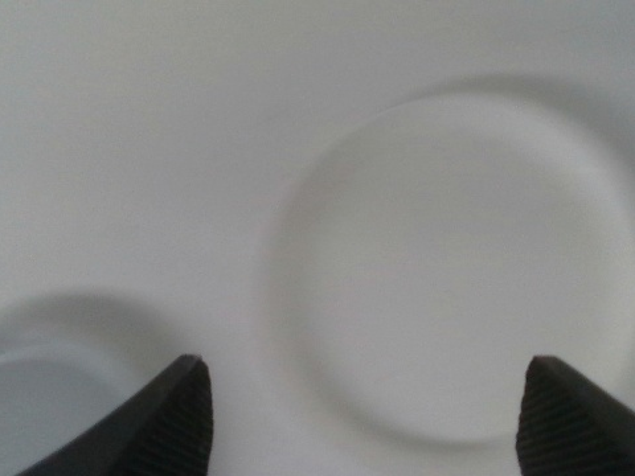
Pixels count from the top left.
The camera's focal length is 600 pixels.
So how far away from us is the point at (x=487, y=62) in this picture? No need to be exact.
316 mm
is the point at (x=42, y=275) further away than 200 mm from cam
yep
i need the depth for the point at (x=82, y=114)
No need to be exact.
363 mm
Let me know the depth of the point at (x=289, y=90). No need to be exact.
336 mm
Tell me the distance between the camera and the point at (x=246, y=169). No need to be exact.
330 mm
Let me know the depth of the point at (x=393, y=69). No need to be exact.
326 mm
